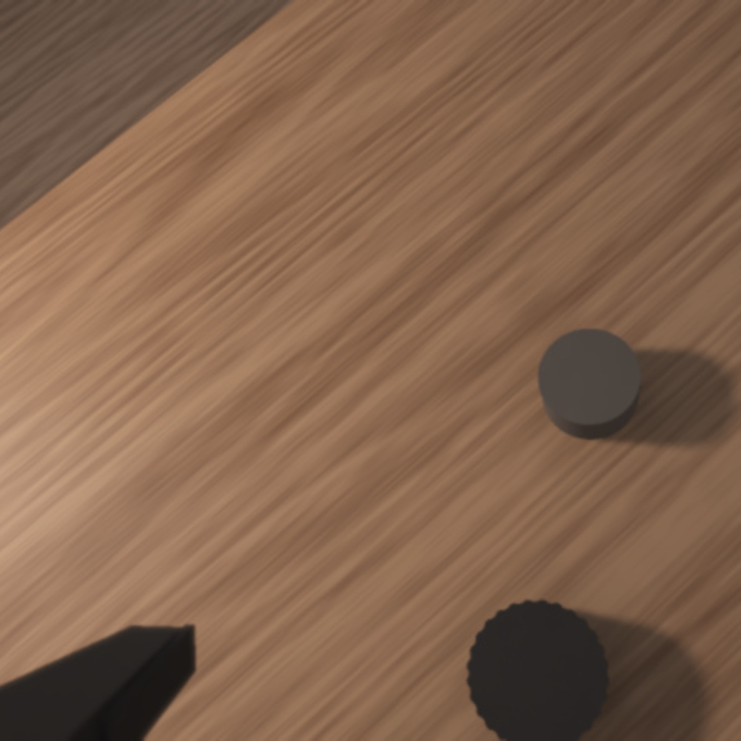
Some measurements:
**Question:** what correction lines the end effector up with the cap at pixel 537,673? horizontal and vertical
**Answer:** 1.5 cm right and 7.2 cm down

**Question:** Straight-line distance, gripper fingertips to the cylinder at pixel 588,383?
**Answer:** 17.9 cm

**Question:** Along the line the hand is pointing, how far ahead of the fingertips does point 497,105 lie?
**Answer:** 25.8 cm

